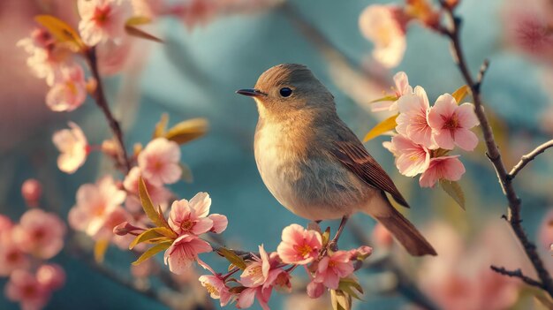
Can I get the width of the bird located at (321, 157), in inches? Best guess: 2.1in.
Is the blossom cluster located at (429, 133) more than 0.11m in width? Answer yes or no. no
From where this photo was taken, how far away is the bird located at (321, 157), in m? I'd say 0.520m.
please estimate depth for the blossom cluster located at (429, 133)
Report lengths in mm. Around 419mm.
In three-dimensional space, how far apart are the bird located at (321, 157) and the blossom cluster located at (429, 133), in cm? Roughly 10.9cm.
